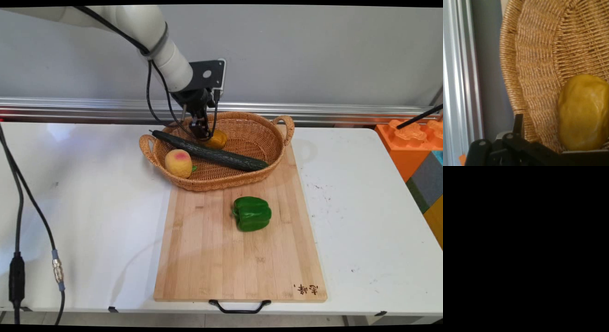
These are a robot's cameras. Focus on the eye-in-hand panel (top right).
(1) Is the potato at x=585, y=112 or is pixel x=554, y=53 the farther one from the camera?
Solution: Pixel x=554, y=53
(2) Let me know the depth of pixel x=457, y=76.
Solution: 49.1cm
(3) Is pixel x=600, y=28 more in the foreground than pixel x=477, y=109? Reply YES or NO.
Solution: YES
(4) So which is further, pixel x=579, y=129 or pixel x=537, y=101?
Solution: Pixel x=537, y=101
(5) Checking: how far is pixel x=554, y=53 from the potato at x=585, y=112?
Solution: 9.5cm
(6) Guess how far pixel x=554, y=71 is from the lens.
Solution: 28.2cm
(7) In the actual world, pixel x=457, y=76 is how far from pixel x=477, y=109?
Solution: 9.8cm
